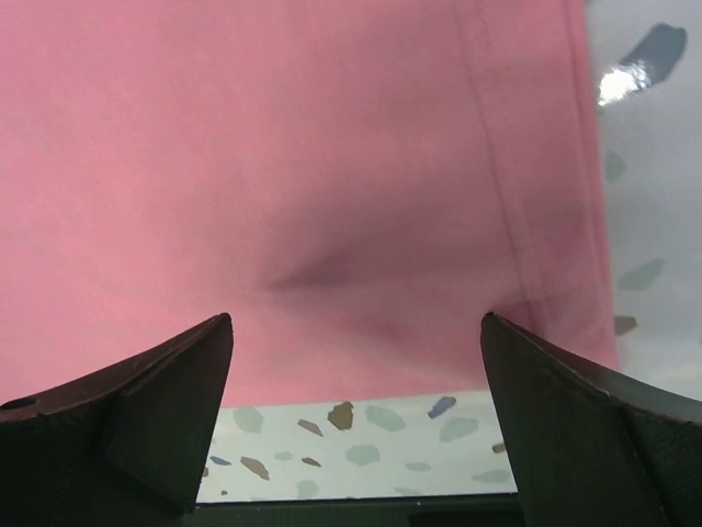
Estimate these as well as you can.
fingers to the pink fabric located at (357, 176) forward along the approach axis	25 millimeters
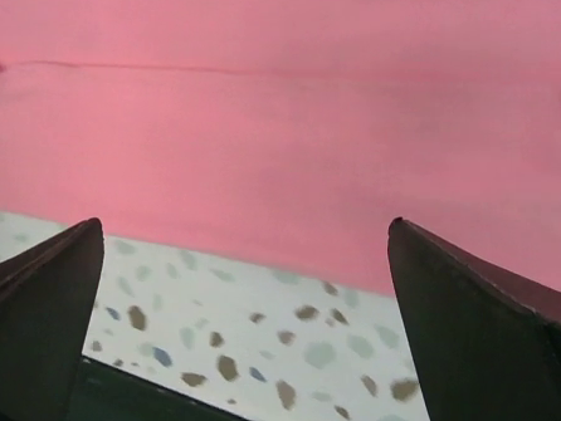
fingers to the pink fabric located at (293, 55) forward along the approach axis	118 millimeters
